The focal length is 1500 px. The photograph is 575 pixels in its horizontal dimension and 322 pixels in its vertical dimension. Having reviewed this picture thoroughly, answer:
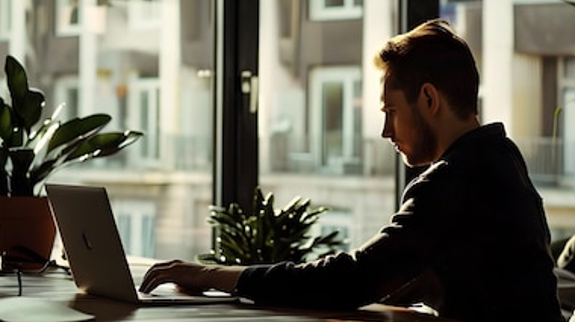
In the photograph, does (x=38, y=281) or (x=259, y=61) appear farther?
(x=259, y=61)

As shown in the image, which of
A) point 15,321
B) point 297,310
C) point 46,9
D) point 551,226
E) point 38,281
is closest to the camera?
point 15,321

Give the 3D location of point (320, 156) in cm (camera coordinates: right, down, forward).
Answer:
(12, -2, 544)

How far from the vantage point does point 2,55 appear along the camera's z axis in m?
4.87

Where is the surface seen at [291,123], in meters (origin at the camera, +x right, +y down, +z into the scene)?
(0.01, -0.14, 5.37)

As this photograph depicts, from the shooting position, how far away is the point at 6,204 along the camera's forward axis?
12.6ft

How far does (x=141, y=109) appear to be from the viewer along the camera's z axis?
16.8 feet

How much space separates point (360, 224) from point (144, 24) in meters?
1.13

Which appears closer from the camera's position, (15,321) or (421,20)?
(15,321)

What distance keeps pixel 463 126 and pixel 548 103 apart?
3.13 m

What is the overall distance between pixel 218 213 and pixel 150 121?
1.38 ft

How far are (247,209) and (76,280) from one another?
212 centimetres

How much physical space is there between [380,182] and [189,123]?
0.83m

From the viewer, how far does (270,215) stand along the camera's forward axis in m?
4.70

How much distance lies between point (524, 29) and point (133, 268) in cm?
263

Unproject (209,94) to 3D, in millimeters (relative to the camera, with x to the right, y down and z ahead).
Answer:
(-272, -233, 5226)

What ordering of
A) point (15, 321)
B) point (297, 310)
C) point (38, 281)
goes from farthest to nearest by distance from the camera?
point (38, 281)
point (297, 310)
point (15, 321)

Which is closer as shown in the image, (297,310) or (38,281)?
(297,310)

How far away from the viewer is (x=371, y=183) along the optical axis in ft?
18.4

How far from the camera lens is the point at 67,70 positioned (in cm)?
500

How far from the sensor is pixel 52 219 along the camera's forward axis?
3.87m

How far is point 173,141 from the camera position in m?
5.18

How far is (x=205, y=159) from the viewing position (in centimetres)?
524
